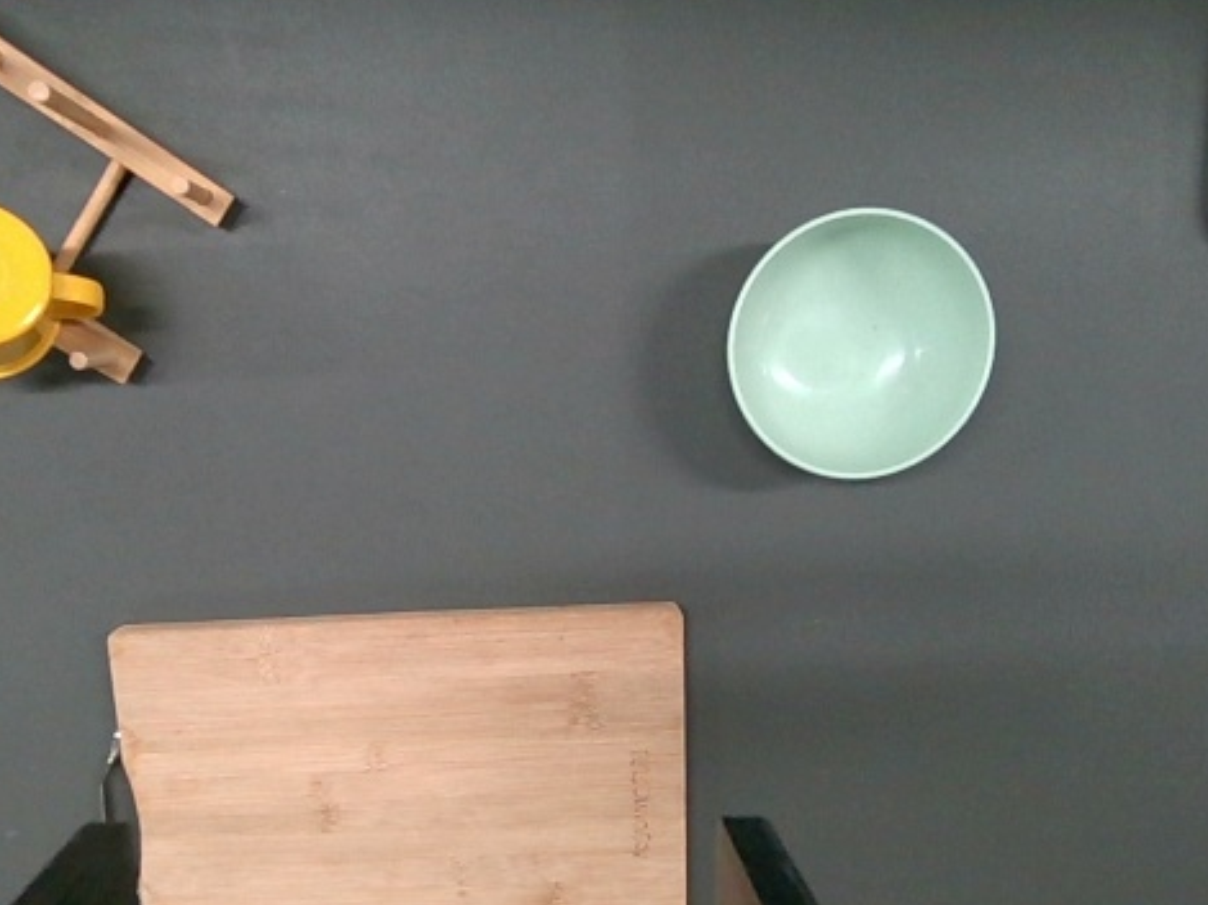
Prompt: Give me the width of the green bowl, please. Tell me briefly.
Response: About 132 mm, judging by the image.

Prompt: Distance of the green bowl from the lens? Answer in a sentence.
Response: I'd say 539 mm.

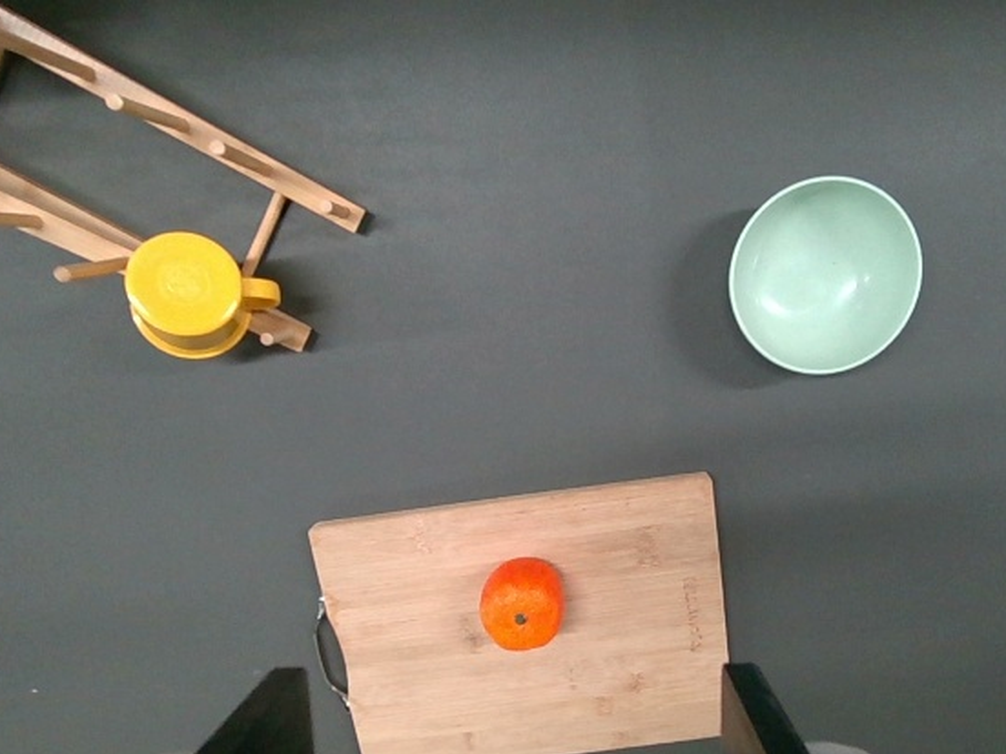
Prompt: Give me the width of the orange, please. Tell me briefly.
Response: About 64 mm, judging by the image.

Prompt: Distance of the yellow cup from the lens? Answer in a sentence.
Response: I'd say 443 mm.

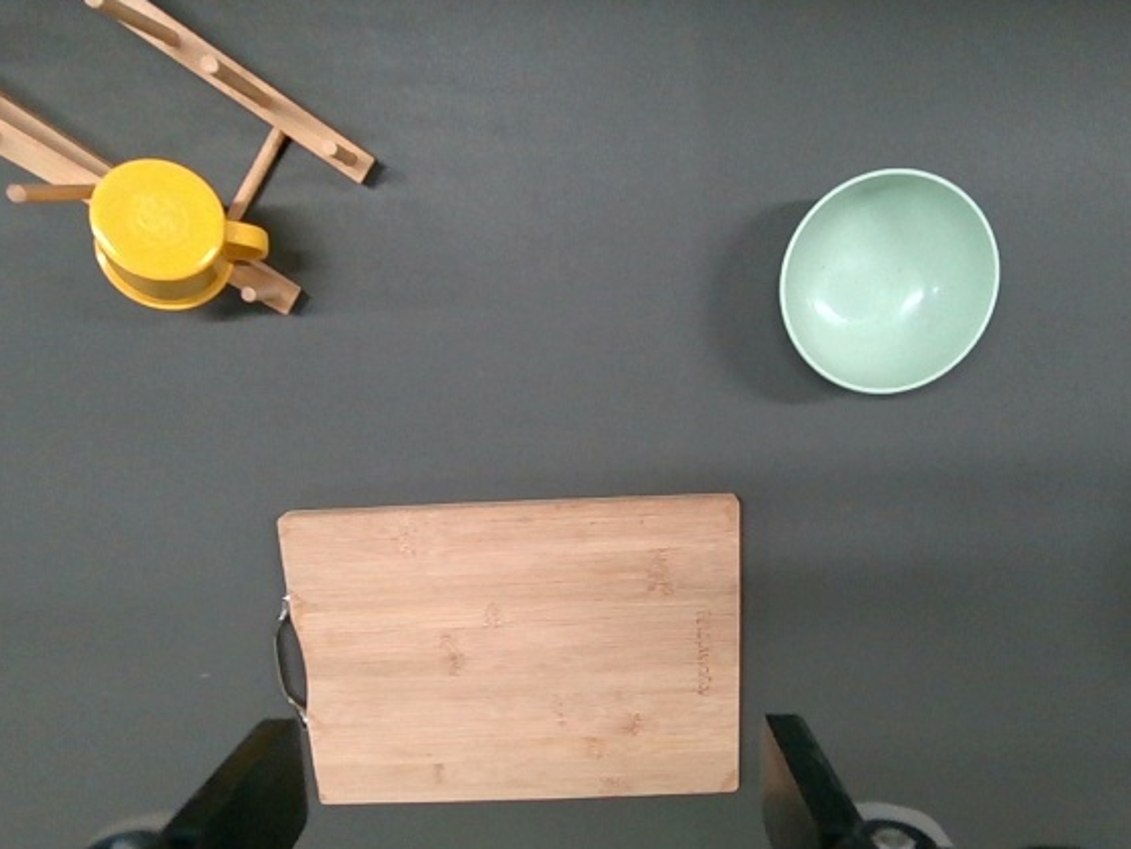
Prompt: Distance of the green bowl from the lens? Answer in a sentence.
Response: I'd say 520 mm.

